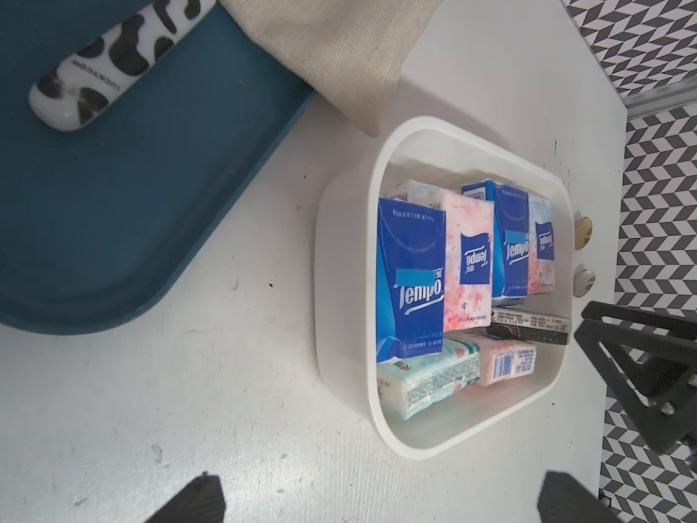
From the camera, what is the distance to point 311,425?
0.210 metres

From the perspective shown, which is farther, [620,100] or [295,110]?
[620,100]

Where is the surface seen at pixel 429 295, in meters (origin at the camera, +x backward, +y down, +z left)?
(-0.184, 0.018, -0.044)

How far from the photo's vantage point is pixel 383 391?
19.0 centimetres

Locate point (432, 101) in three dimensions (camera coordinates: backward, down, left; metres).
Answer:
(-0.288, -0.121, -0.070)

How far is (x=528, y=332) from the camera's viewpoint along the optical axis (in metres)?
0.275

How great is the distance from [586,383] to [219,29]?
2.231 feet

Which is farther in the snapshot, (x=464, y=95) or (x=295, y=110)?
(x=464, y=95)

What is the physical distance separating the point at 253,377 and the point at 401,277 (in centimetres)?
9.5

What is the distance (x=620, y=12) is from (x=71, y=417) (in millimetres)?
712

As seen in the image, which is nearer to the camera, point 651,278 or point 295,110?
point 295,110

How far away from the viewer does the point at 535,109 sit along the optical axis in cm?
40.9

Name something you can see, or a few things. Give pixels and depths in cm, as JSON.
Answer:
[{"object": "tray", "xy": [55, 196], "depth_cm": 13.3}]

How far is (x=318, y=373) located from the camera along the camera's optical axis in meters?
0.213

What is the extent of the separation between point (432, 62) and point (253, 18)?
0.550ft

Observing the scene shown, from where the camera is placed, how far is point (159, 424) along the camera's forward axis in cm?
15.7

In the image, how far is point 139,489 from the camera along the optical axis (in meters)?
0.152

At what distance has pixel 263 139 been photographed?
181mm
